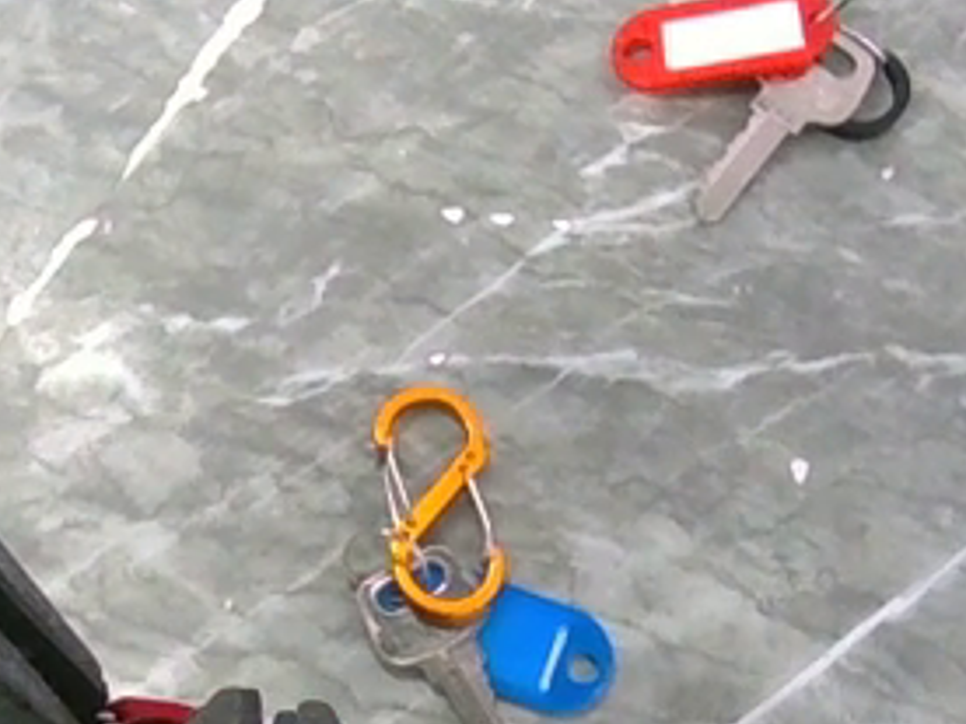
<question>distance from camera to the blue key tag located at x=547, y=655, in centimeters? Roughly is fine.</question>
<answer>27</answer>
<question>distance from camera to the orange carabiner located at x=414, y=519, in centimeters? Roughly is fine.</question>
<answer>28</answer>
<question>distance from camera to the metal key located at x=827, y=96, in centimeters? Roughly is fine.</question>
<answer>30</answer>
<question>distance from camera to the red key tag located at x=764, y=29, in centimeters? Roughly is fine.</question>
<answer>30</answer>
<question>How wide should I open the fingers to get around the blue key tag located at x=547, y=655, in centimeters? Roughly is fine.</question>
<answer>3</answer>
